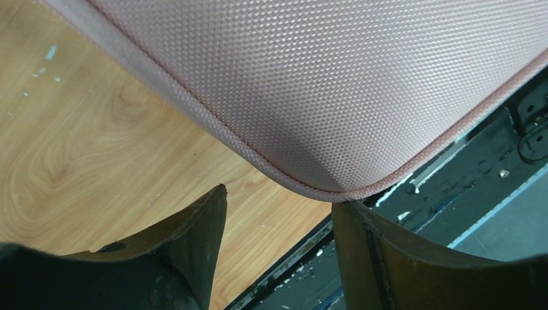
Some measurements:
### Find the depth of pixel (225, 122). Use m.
~0.093 metres

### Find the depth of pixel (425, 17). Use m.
~0.087 metres

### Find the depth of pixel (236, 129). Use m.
~0.094 metres

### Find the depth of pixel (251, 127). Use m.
~0.094 metres

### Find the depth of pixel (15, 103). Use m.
~0.156 metres

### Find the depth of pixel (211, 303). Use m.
~0.255 metres

